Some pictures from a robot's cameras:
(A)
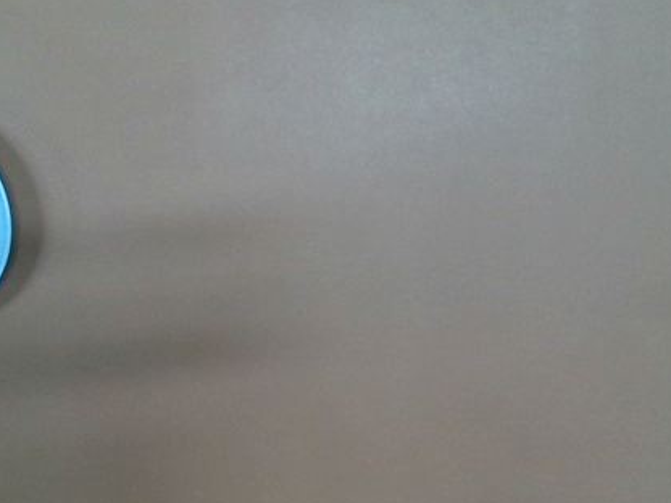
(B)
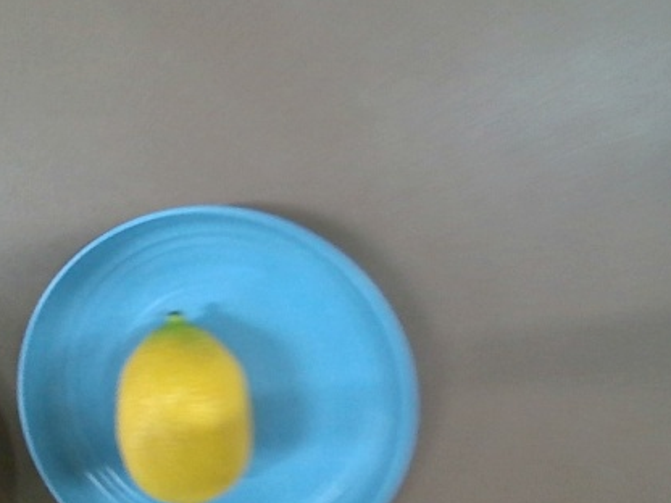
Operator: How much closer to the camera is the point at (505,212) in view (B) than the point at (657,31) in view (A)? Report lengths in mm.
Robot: 241 mm
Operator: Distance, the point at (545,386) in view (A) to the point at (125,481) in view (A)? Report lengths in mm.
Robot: ~422 mm
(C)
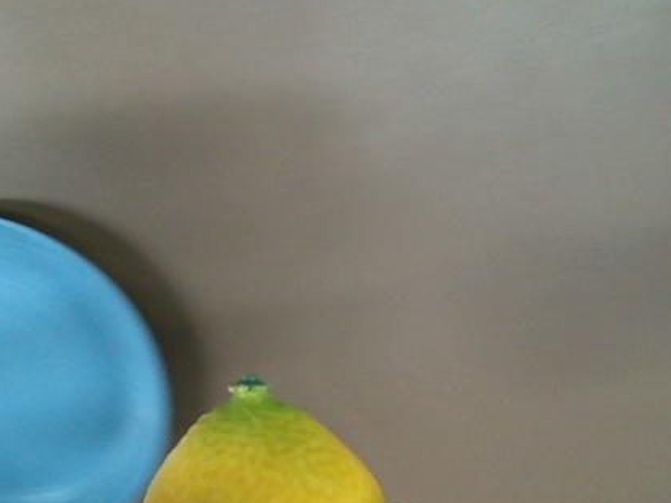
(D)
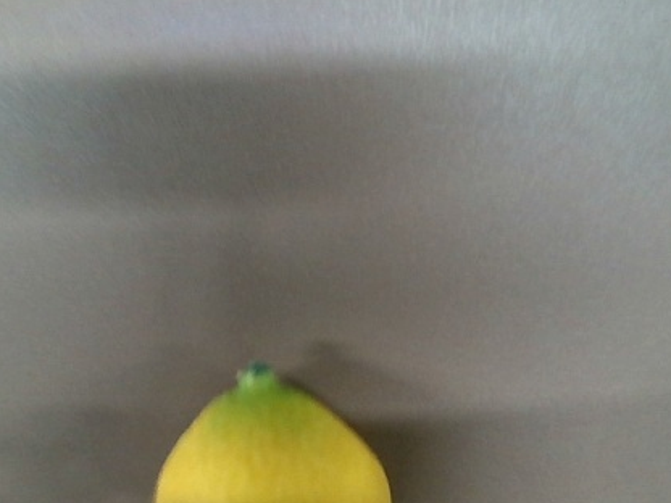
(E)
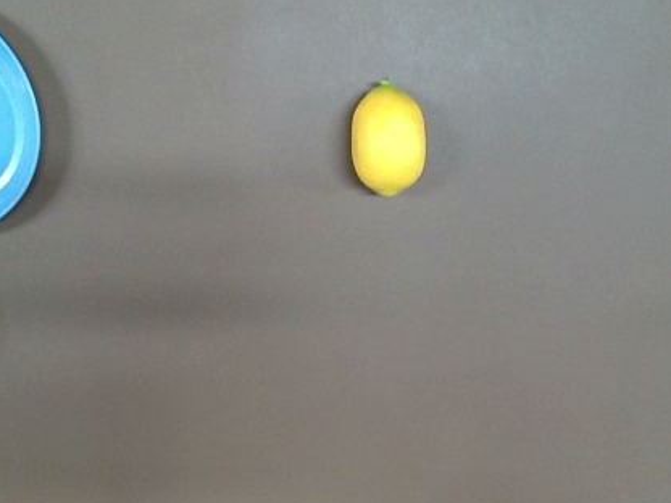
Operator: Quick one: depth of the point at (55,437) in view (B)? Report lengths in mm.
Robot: ~311 mm
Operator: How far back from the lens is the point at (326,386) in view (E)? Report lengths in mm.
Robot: ~601 mm
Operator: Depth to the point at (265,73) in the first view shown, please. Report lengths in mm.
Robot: ~539 mm
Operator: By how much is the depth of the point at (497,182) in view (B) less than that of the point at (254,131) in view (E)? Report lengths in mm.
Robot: 233 mm
